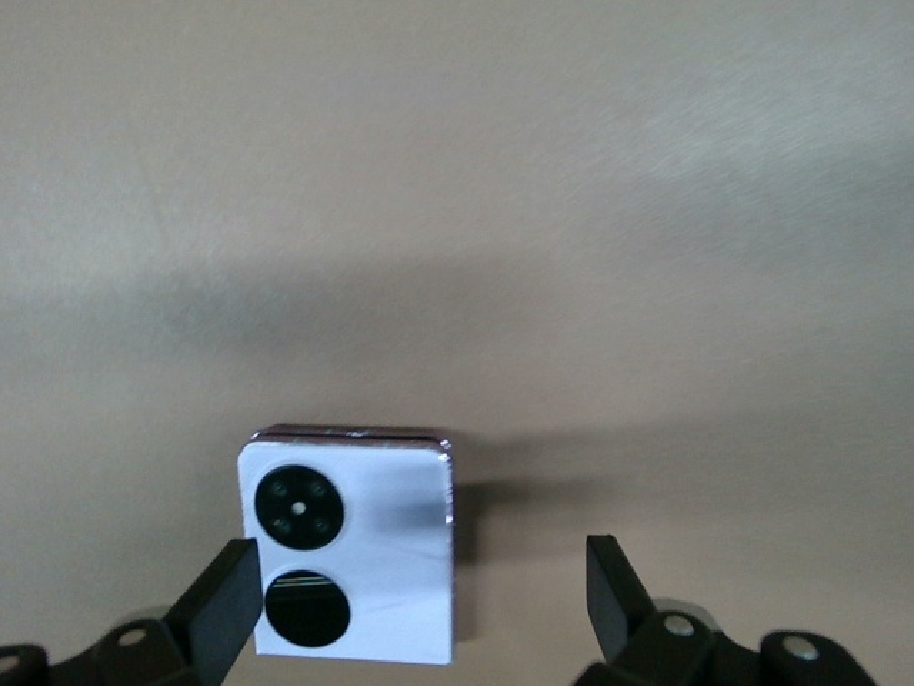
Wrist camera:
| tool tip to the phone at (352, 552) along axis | 2.6 centimetres |
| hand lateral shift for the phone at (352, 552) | 2.7 centimetres left |
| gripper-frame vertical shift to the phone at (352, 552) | 1.5 centimetres down |
